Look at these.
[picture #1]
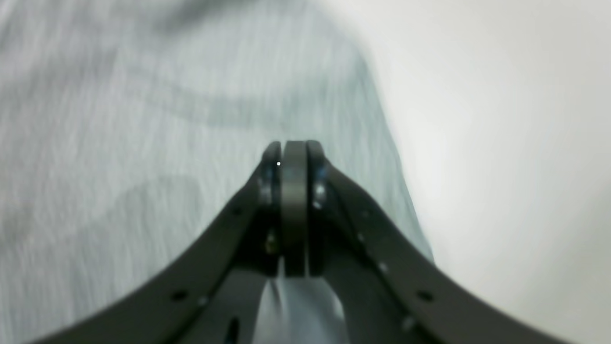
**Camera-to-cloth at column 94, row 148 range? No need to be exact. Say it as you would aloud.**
Nineteen centimetres.

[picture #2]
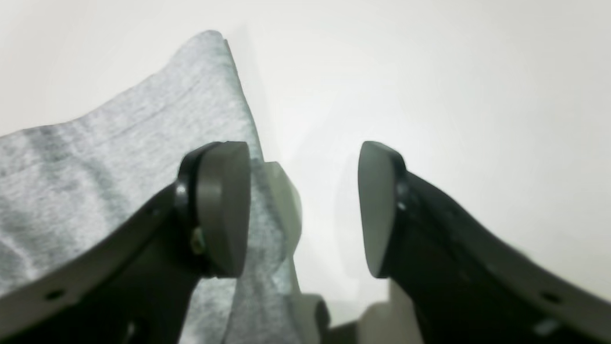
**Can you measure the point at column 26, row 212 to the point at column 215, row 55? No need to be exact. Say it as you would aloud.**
Twelve centimetres.

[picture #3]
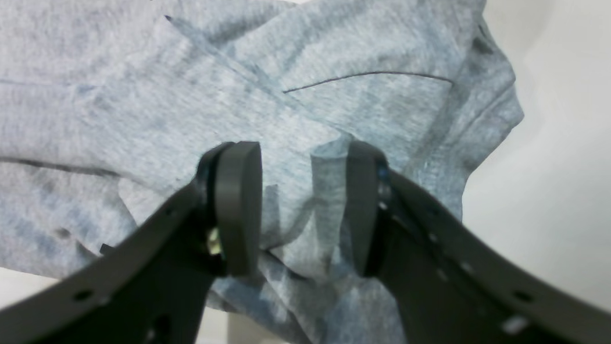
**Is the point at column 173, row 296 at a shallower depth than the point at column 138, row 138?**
Yes.

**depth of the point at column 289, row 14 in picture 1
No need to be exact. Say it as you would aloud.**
Twenty centimetres.

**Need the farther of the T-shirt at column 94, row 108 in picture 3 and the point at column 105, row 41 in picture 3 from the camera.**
The point at column 105, row 41 in picture 3.

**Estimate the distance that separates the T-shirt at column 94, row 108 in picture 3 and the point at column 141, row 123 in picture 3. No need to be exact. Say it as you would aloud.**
Three centimetres.

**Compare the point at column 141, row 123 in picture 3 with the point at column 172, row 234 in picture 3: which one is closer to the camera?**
The point at column 172, row 234 in picture 3.

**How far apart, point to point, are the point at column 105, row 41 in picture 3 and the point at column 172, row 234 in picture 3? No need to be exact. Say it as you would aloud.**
Nineteen centimetres.

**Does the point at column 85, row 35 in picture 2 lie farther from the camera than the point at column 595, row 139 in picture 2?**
Yes.

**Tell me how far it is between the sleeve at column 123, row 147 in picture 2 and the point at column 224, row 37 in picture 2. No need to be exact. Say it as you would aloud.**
Seven centimetres.

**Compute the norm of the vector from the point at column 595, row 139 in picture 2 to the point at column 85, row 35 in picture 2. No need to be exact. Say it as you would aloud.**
Twenty-four centimetres.

